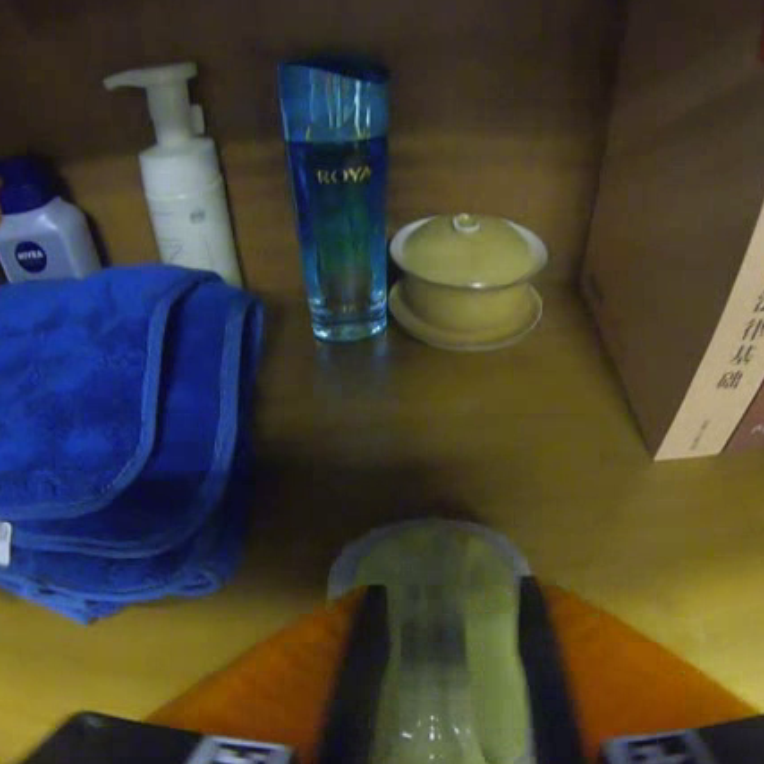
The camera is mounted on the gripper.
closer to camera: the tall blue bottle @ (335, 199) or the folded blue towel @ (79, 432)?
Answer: folded blue towel
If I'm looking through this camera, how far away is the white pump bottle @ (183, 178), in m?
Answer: 0.283
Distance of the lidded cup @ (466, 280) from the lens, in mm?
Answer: 296
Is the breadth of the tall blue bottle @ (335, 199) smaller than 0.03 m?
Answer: nope
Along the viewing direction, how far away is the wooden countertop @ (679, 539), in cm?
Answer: 24.2
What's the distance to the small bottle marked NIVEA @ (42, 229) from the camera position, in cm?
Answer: 28.2
